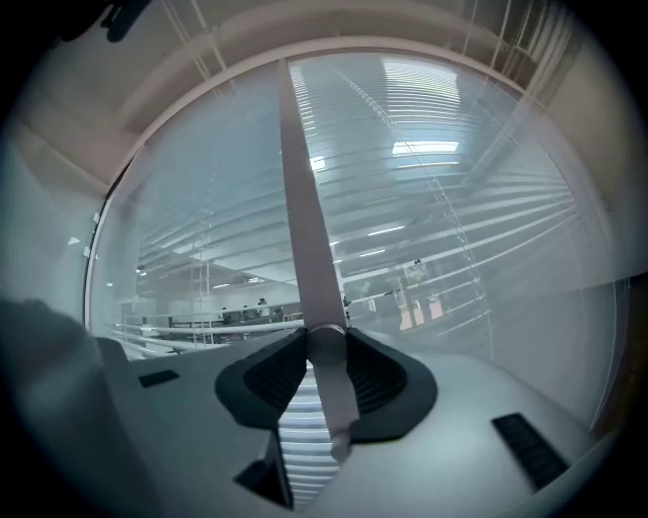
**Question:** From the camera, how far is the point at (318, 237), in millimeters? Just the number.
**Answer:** 137

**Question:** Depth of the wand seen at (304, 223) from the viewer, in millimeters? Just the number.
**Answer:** 143

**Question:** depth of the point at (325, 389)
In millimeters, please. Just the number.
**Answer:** 107

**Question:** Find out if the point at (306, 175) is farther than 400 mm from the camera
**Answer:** No.

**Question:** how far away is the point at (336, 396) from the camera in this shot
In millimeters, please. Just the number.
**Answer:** 106

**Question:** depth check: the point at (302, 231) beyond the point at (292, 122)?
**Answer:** No.

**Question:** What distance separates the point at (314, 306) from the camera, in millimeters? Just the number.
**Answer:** 121

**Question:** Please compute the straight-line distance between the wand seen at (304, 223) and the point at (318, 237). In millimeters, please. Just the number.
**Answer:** 21

